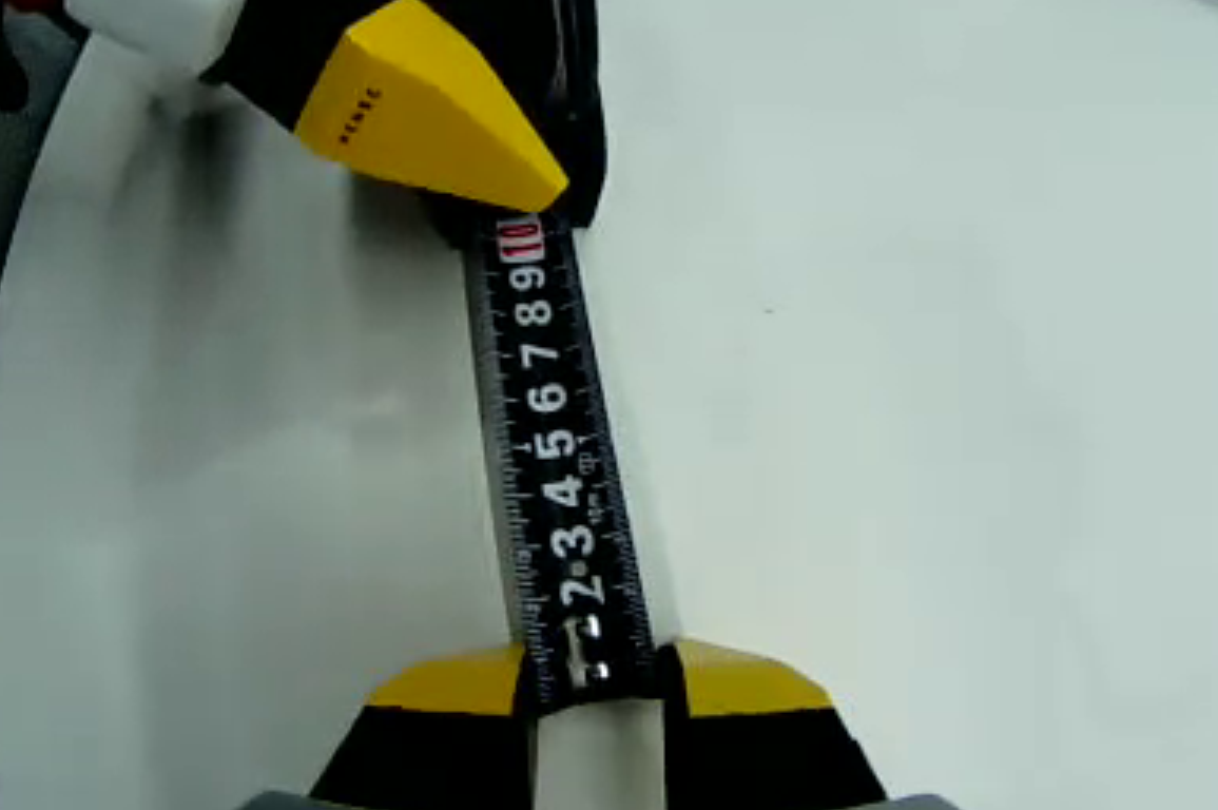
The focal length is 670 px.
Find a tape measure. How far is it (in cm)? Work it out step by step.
Position in the image: (558, 495)
Opposite edges: (490, 473), (611, 449)
Span in the image = √((611 - 490)² + (473 - 449)²) = 123 px
Actual span ≈ 2.4 cm
Depth = focal length · actual span / span in the image = 670 · 2.4 / 123 = 13.1 cm
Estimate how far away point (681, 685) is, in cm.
8.9
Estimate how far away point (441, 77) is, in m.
0.11
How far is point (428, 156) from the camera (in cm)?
11.6
